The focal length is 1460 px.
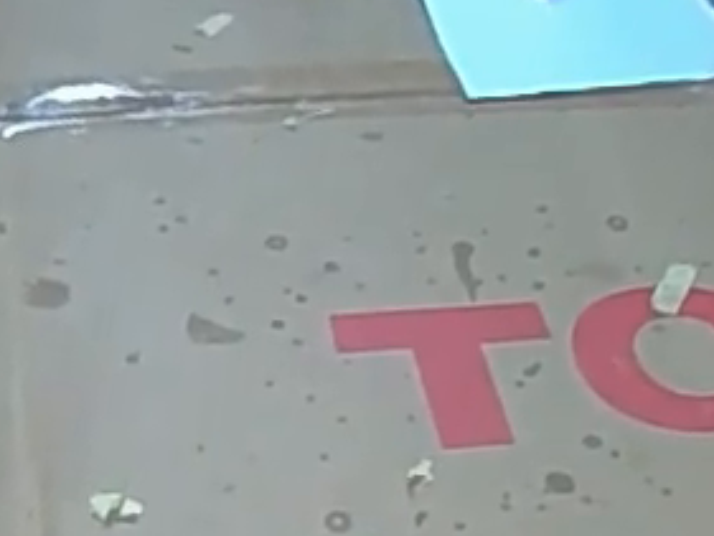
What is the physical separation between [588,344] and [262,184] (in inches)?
4.22

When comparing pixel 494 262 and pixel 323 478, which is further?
pixel 494 262

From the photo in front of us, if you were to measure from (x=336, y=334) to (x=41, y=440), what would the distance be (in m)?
0.083

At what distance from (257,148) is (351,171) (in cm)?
2.9

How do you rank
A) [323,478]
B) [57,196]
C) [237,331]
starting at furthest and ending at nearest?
[57,196], [237,331], [323,478]

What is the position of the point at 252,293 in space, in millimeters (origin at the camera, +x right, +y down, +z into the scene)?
(-28, 7, 388)

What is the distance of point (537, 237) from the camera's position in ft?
1.373

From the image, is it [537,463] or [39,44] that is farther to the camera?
[39,44]

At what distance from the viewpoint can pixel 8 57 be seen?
18.61 inches

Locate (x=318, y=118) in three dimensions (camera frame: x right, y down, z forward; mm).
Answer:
(-12, -46, 453)

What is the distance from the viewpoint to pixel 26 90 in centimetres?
45.6

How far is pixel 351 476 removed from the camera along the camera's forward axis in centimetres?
34.4

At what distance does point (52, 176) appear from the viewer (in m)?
0.424

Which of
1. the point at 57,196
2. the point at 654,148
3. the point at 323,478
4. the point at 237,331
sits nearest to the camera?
the point at 323,478

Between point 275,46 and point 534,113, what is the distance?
8.7 centimetres

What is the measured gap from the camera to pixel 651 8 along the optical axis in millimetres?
517

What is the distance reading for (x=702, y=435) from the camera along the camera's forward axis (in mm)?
364

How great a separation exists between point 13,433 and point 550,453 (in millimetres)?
129

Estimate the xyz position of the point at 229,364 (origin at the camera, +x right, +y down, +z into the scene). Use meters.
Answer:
(-0.032, 0.025, 0.369)

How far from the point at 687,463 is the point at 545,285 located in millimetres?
70

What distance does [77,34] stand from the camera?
486 mm

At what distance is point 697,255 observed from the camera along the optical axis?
0.416m

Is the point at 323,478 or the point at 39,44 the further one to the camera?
the point at 39,44
